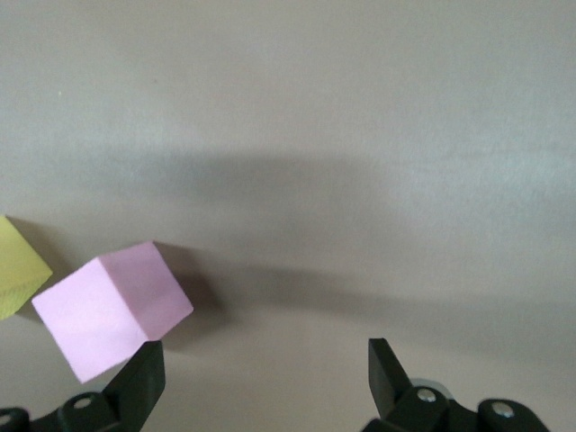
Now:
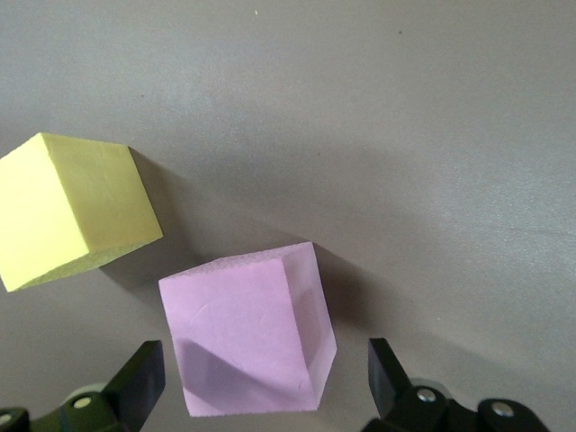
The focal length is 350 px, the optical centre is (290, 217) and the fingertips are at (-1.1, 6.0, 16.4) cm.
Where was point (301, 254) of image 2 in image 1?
[133, 251]
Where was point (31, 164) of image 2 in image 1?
out of view
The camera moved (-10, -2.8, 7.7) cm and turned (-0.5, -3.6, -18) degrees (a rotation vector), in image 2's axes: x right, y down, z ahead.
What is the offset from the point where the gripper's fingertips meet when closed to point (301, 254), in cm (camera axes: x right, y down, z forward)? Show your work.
Match in image 1: (133, 251)
Lens distortion: small
Without the rotation = (133, 251) rotated by (0.5, 3.6, 18) degrees = (156, 202)
Shift in x = 156 − 301 = -145 px
Pixels from centre = 156 − 290 = -134 px
Depth = (focal length × move right − pixels from centre × move ahead) / shift = (350 × (-10) − (-134) × 7.7) / (-145) = (-3500 − (-1031.8)) / (-145) = -2468.2 / (-145) = 17.0 cm
Right of the camera = (x − centre x) × depth / focal length = (301 − 290) × 17.0 / 350 = 0.5 cm
Down from the camera = (y − centre y) × depth / focal length = (254 − 217) × 17.0 / 350 = 1.8 cm
Offset = (right, down, depth) − fingertips = (0.5, 1.8, 17.0) − (-1.1, 6.0, 16.4) = (1.6, -4.2, 0.6) cm
Is that point where the fingertips would close? no
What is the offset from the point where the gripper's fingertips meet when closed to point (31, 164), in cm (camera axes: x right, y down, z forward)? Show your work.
Match in image 1: out of view, so can't triangulate
Depth ≈ 16.4 cm
Right of the camera ≈ -12.3 cm
Down from the camera ≈ -2.5 cm
Offset = (right, down, depth) − fingertips = (-12.3, -2.5, 16.4) − (-1.1, 6.0, 16.4) = (-11.2, -8.5, 0.0) cm
Is that point where the fingertips would close? no
